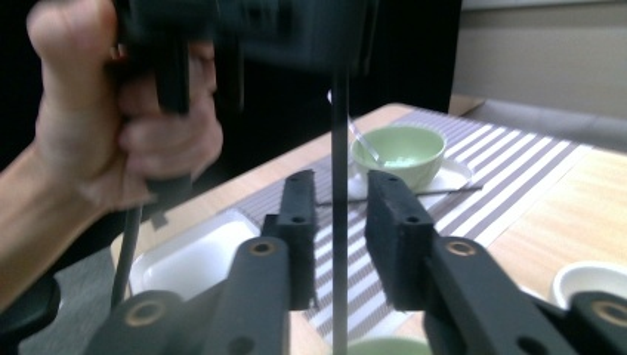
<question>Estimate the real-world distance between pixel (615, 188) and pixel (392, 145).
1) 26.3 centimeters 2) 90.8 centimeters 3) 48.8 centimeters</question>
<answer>1) 26.3 centimeters</answer>
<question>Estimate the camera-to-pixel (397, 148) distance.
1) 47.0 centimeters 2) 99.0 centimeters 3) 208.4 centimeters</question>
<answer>1) 47.0 centimeters</answer>
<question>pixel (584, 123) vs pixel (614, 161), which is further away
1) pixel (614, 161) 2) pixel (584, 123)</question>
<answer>2) pixel (584, 123)</answer>
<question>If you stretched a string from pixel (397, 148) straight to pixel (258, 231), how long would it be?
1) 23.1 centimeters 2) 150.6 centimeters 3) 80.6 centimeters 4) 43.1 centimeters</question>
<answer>1) 23.1 centimeters</answer>
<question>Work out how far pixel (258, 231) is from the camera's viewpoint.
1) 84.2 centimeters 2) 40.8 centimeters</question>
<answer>2) 40.8 centimeters</answer>
